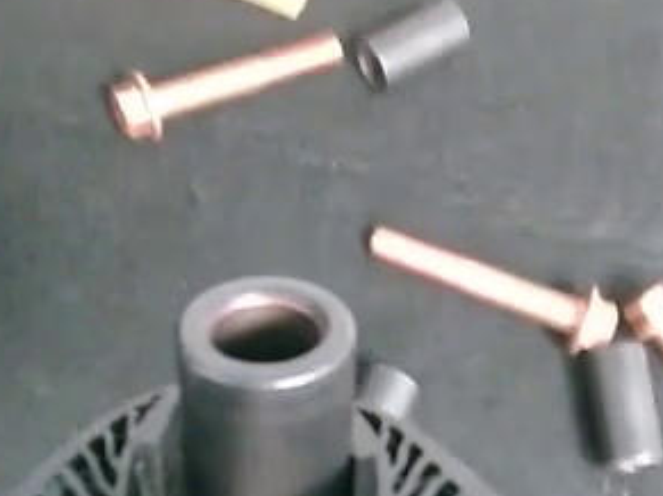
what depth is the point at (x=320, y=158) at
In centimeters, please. 33.4
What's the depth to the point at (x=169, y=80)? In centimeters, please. 33.1
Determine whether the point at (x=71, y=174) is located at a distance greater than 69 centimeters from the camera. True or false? false
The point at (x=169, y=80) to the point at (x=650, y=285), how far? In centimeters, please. 16.9
